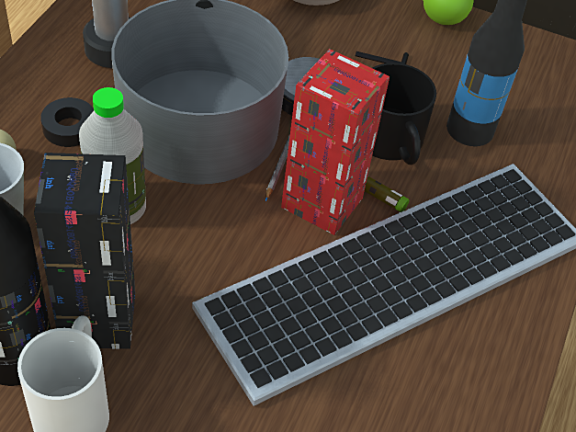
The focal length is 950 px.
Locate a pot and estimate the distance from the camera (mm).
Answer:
(202,76), 1218 mm

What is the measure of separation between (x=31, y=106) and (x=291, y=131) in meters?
0.362

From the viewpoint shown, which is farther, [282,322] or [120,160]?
[282,322]

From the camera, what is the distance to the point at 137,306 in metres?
0.994

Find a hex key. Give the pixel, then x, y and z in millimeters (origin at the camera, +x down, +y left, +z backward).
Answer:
(382, 59), at (-207, -125, -1265)

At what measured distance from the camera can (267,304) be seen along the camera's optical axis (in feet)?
3.246

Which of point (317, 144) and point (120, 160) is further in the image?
point (317, 144)

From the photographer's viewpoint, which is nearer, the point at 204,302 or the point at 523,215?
the point at 204,302

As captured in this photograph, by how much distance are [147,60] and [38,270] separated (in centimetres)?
41.0

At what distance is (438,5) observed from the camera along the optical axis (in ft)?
4.229

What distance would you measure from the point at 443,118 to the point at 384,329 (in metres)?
0.345

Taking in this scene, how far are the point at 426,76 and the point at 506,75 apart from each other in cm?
9.7

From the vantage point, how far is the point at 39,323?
2.891ft

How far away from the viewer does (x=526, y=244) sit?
1.070 meters

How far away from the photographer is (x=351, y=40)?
4.242ft

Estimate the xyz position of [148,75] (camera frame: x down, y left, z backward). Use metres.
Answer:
(-0.175, 0.175, -1.194)

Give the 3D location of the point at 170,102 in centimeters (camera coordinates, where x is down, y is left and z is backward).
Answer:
(-14.1, 14.6, -118.4)

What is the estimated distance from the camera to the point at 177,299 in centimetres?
100.5

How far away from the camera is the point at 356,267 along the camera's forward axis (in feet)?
3.380
